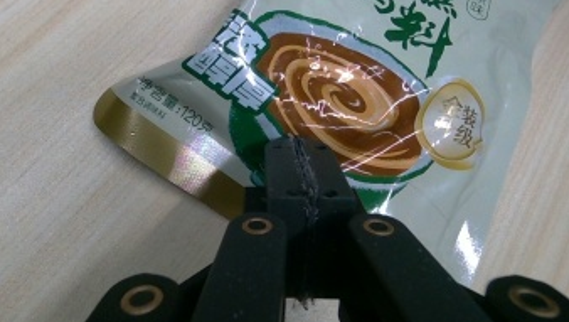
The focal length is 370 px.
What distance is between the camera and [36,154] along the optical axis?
0.328 ft

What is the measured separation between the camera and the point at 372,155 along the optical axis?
0.120m

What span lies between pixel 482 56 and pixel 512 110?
24 millimetres

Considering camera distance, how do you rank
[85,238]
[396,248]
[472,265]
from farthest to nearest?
1. [472,265]
2. [85,238]
3. [396,248]

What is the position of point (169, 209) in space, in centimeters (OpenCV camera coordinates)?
(-3.4, 1.4, 10.7)

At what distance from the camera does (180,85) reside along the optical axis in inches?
4.20

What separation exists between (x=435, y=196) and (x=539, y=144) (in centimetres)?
5.4

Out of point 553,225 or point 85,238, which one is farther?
point 553,225

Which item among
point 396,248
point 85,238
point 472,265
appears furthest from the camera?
point 472,265

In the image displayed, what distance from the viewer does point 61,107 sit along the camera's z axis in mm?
104

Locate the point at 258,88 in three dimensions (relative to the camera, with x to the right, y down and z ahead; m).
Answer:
(-0.008, -0.022, 0.111)

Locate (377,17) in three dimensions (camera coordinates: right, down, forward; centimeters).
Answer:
(3.2, -4.9, 12.5)

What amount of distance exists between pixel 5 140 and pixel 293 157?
3.23 inches

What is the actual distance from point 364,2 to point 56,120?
10.5 centimetres

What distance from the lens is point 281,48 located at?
113 mm

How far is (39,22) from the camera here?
10.7 cm

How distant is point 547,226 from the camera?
0.139m

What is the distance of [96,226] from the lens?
0.101 meters

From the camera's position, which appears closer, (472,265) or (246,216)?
(246,216)

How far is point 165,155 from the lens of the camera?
0.348ft

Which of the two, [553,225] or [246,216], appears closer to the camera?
[246,216]

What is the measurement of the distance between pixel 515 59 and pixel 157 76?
13.9cm
